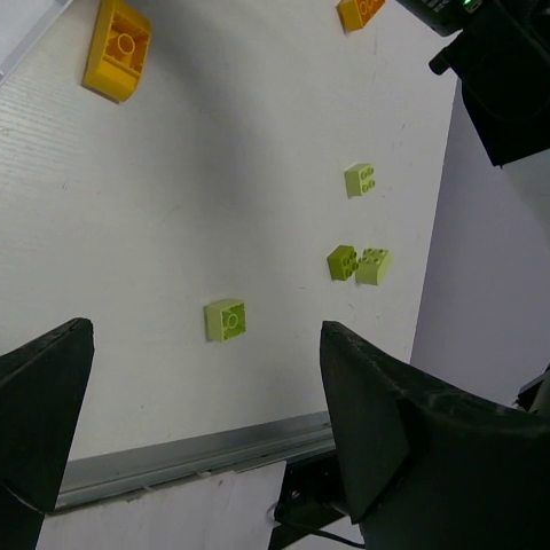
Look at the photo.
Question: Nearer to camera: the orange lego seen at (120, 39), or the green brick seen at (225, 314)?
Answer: the orange lego

